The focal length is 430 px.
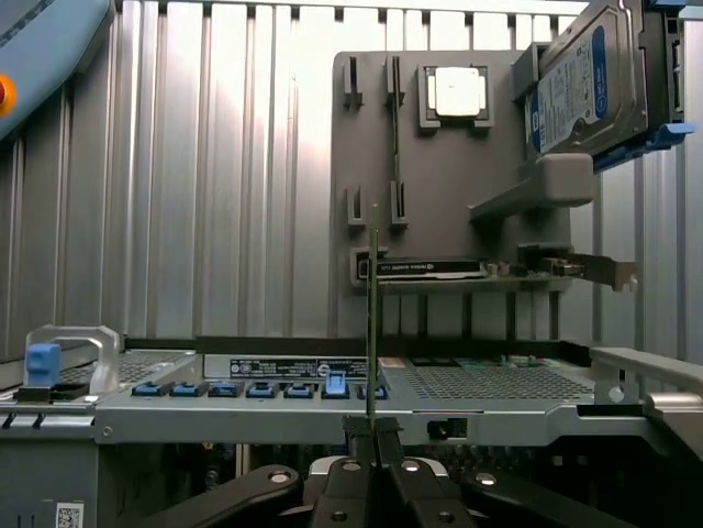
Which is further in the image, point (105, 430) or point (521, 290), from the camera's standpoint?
point (521, 290)

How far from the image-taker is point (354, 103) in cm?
38.0

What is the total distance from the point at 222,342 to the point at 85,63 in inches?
10.24

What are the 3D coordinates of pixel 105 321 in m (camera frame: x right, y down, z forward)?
(-0.213, 0.046, 0.374)

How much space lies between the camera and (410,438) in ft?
0.695

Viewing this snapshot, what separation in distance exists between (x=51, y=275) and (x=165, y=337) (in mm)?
113

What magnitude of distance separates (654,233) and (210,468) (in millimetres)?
445

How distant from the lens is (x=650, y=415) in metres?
0.229

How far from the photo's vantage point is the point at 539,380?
289 mm

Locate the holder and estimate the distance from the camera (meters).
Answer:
(439, 187), 0.379 meters

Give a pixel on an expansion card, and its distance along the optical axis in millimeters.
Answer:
[439, 270], 304 millimeters

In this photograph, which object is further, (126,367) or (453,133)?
(453,133)

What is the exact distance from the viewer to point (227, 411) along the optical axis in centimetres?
20.9

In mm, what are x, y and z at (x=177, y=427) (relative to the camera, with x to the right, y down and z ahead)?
(-84, 77, 208)

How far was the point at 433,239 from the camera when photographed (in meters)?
0.376

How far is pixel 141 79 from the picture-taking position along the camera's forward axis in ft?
1.262

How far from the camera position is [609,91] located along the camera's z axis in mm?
263

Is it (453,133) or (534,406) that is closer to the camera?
(534,406)

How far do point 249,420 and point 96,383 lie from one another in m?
0.093

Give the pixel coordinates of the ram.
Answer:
(374, 319)
